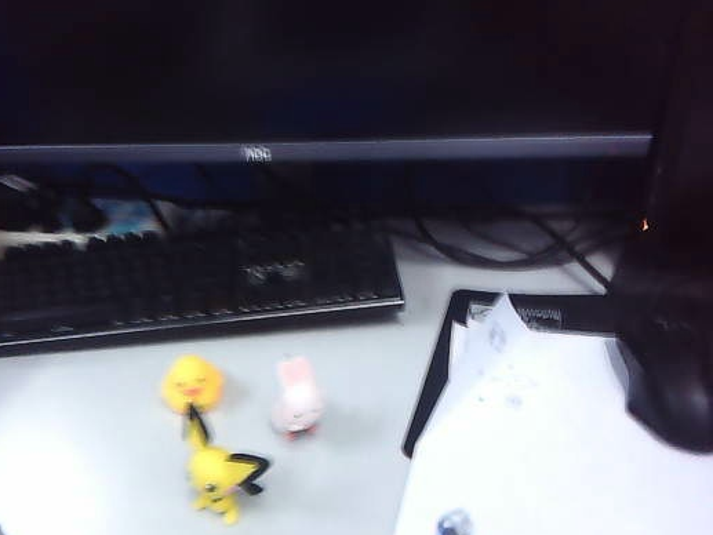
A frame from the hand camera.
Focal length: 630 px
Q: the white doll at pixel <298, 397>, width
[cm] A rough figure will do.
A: 3cm
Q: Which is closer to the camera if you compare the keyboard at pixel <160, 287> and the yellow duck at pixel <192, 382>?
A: The yellow duck
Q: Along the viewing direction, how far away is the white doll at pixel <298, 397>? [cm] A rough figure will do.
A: 40cm
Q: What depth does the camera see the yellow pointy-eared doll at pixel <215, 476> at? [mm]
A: 367mm
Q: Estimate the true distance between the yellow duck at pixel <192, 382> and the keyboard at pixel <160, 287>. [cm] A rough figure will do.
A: 12cm
